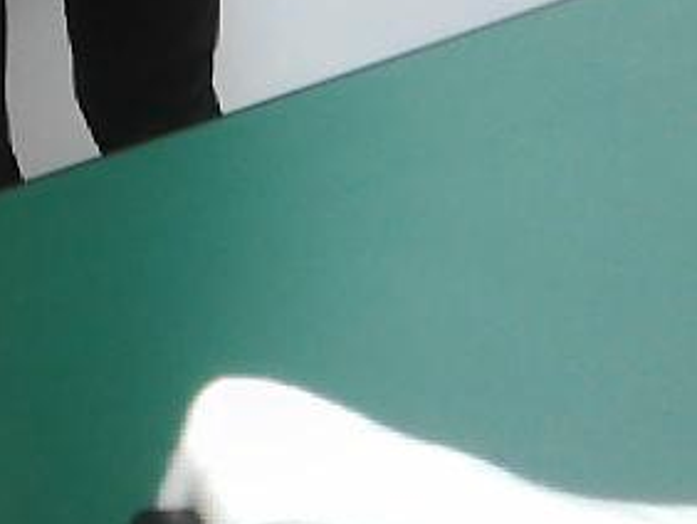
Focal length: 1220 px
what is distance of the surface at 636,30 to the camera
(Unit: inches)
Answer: 18.7 inches
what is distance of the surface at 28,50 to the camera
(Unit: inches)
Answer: 62.4 inches
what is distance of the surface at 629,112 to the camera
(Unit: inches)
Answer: 17.9 inches
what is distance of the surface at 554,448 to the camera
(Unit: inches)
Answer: 15.1 inches
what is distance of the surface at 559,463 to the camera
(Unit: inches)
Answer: 15.0 inches
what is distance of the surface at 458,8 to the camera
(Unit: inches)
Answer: 61.3 inches
